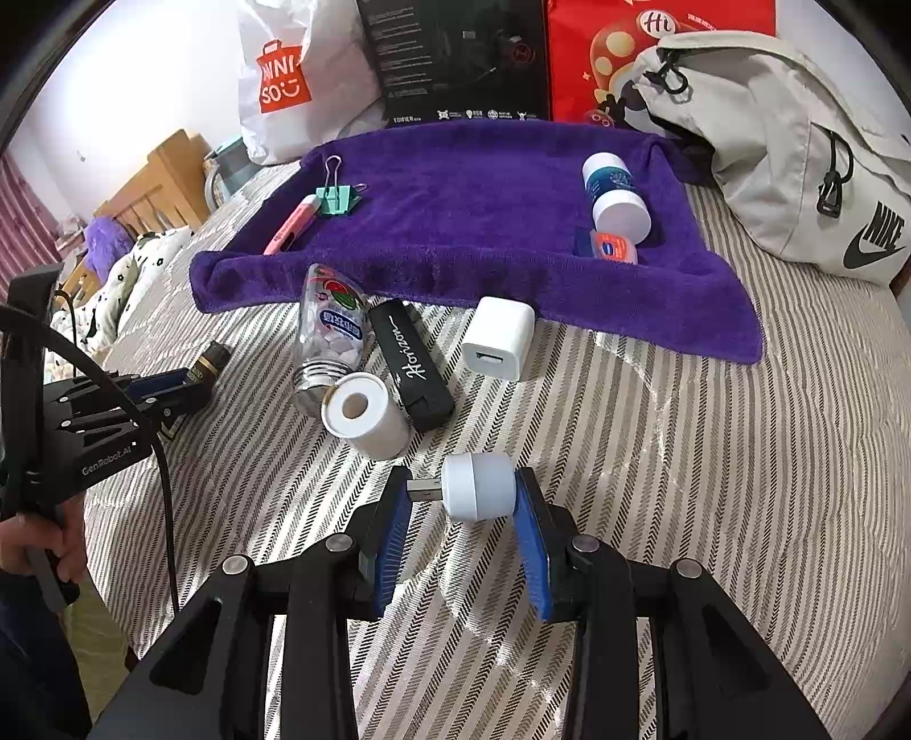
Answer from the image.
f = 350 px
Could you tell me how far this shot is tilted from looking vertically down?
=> 34 degrees
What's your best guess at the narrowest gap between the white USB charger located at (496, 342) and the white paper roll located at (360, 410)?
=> 4cm
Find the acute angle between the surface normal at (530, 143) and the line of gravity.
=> 60 degrees
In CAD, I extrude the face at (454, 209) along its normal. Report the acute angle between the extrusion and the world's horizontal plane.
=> 89 degrees
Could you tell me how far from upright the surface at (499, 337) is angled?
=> 88 degrees
